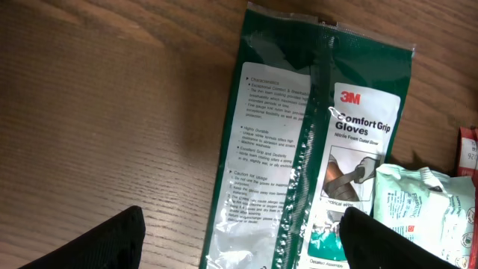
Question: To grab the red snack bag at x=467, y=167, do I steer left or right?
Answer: That's right.

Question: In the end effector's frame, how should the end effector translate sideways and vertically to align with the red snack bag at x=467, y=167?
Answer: It's 19.2 cm right and 4.2 cm down.

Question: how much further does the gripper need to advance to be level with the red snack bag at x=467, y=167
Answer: Something like 10.0 cm.

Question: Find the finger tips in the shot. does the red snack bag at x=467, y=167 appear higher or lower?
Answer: The red snack bag at x=467, y=167 is higher in the shot.

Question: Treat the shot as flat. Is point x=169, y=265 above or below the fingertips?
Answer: In the shot, point x=169, y=265 is below the fingertips.

